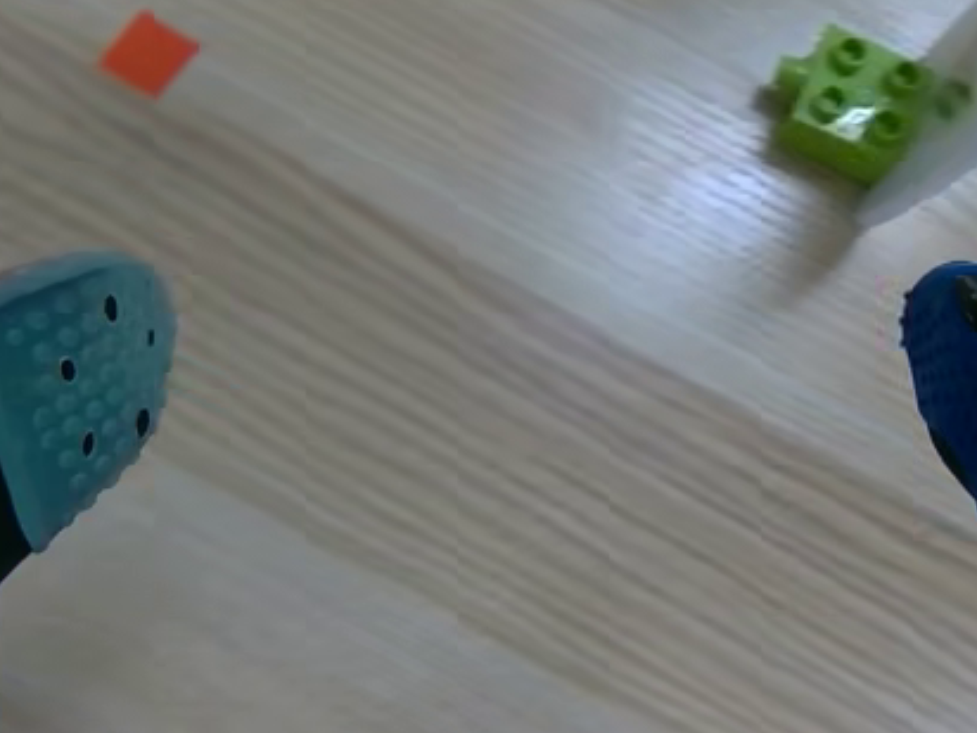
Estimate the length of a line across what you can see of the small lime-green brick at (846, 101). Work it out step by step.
Actual size ≈ 3.6 cm
Edges: (821, 163), (872, 42)
Size in the image = √((872 - 821)² + (163 - 42)²) = 131 px
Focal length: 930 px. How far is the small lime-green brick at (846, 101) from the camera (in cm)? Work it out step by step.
Distance = focal length × actual size / size in the image = 930 × 3.6 / 131 = 25.6 cm
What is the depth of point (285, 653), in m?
0.227
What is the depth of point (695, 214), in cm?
26.8
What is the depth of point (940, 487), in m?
0.262
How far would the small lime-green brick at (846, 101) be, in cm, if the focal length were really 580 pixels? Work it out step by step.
Distance = focal length × actual size / size in the image = 580 × 3.6 / 131 = 15.9 cm
